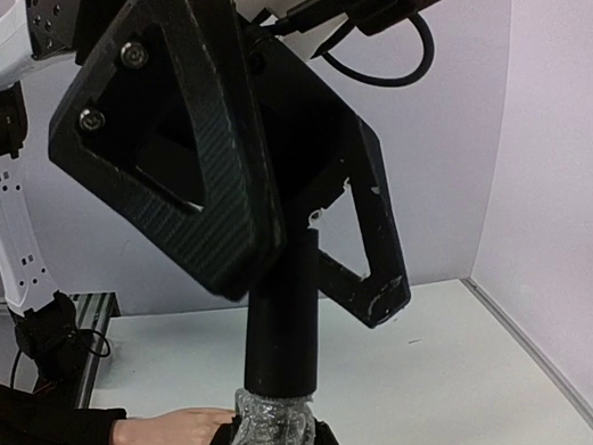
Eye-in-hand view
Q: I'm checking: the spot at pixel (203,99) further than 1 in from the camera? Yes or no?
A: yes
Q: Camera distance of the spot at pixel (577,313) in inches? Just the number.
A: 20.3
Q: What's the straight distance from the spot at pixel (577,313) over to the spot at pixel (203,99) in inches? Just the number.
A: 26.4
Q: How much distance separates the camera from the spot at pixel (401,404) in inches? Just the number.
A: 19.4
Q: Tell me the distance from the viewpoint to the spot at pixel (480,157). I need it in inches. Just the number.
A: 27.7
